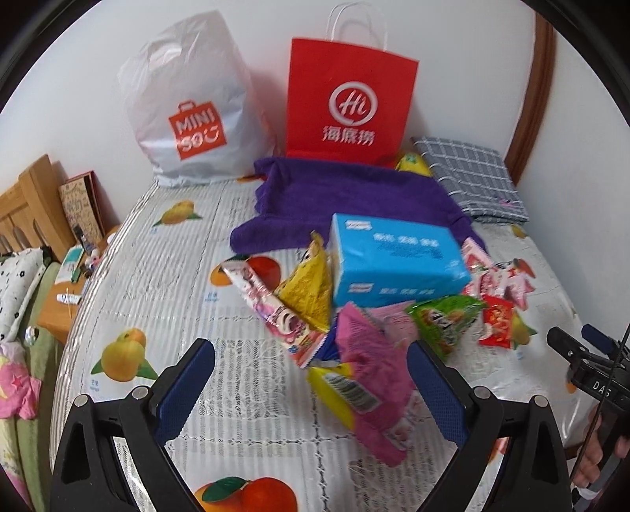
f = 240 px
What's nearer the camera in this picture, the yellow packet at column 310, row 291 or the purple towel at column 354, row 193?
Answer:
The yellow packet.
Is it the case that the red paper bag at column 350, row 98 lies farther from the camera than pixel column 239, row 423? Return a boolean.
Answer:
True
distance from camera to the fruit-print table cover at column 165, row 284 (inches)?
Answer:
9.8 inches.
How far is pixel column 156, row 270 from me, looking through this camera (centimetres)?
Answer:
26.1 centimetres.
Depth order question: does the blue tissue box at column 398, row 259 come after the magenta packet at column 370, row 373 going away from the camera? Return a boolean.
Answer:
True
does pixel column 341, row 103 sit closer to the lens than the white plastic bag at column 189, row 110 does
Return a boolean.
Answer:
False
